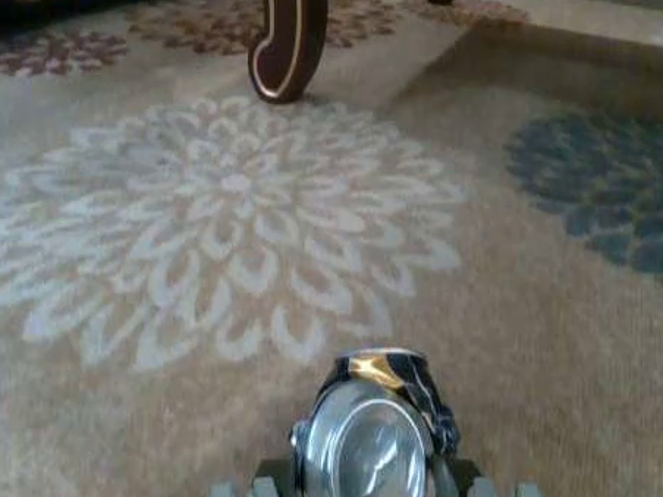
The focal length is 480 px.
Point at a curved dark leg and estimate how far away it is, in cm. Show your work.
Pixel: (286, 50)
Edges: (266, 26), (324, 34)
Size in pixels = sqrt((324 - 266)**2 + (34 - 26)**2) = 59 px
Real size ~ 7.5 cm
Depth = focal length * real size / size in pixels = 480 * 7.5 / 59 = 61.0 cm
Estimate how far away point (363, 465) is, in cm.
18.9
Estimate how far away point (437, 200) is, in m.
0.47
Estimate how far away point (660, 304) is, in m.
0.36
